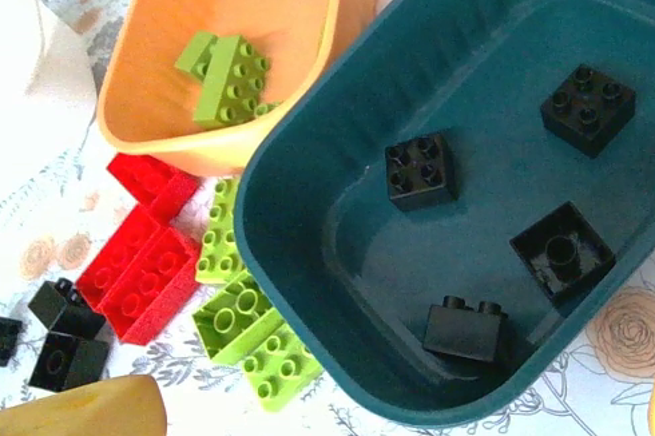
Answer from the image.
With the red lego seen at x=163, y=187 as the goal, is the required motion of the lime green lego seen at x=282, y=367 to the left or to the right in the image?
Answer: left
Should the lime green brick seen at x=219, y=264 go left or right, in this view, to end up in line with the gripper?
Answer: right
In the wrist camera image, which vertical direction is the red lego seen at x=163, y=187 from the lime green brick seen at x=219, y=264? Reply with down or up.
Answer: up
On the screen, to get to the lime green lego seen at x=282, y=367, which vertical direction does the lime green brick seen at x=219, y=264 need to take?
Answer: down
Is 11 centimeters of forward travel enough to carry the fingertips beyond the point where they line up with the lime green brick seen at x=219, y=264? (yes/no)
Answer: no
